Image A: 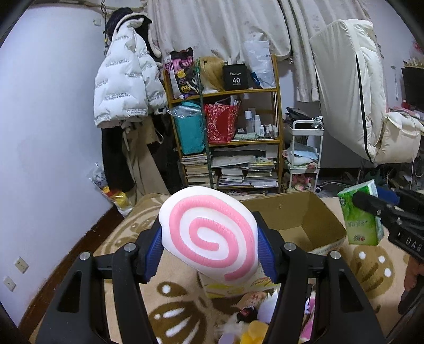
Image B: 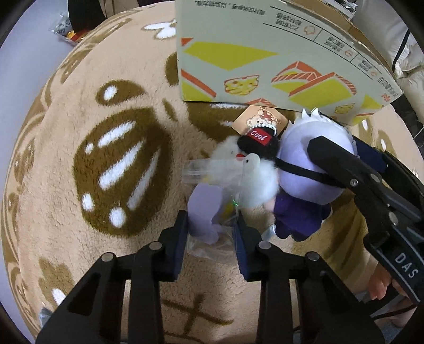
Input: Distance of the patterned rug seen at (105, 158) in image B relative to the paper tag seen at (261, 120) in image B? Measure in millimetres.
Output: 151
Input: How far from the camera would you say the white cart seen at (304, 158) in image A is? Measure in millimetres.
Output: 826
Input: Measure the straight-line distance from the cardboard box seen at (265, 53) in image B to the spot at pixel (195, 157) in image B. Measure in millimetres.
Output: 99
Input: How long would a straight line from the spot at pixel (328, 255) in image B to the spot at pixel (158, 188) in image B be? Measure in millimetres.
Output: 198
